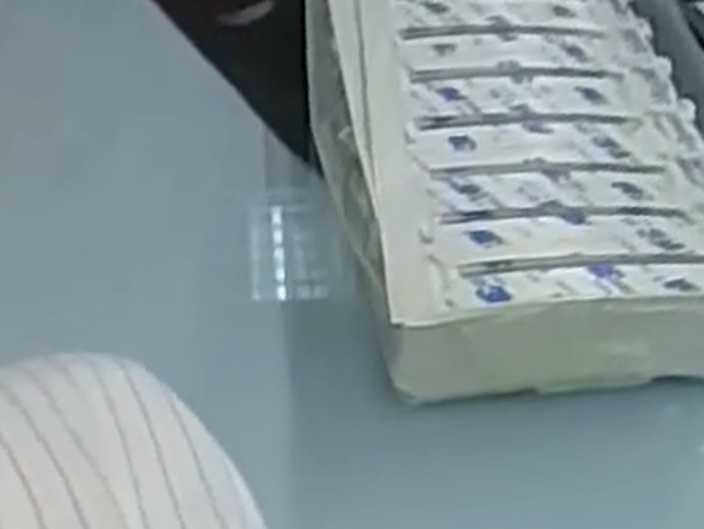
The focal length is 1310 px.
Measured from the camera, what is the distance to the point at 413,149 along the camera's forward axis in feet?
1.24

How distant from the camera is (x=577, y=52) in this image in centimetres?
42.9

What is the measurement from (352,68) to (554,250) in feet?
0.42

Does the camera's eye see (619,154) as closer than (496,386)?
No

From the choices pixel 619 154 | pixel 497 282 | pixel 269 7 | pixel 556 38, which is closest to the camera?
pixel 497 282

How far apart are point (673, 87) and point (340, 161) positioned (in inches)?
4.50

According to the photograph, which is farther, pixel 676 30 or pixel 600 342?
pixel 676 30

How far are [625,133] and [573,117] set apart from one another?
16 millimetres

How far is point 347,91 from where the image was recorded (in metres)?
0.41

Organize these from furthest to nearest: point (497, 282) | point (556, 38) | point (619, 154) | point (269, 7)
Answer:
point (269, 7) → point (556, 38) → point (619, 154) → point (497, 282)

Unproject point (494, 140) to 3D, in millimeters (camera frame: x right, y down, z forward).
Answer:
(41, -36, 380)

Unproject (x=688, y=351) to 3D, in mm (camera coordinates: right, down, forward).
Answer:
(86, 22, 335)

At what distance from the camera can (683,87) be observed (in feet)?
1.37

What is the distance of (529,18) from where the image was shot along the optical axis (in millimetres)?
445

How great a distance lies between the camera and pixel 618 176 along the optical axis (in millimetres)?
365

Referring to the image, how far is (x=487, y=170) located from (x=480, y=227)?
3.5 centimetres

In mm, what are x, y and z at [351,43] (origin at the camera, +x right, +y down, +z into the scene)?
(0, -74, 436)

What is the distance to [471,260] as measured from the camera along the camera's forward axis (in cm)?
32.4

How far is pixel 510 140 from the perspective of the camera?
0.38m

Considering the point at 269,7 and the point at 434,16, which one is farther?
the point at 269,7

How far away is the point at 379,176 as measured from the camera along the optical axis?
37.0cm

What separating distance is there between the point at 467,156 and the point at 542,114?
34 millimetres

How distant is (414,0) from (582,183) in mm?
121
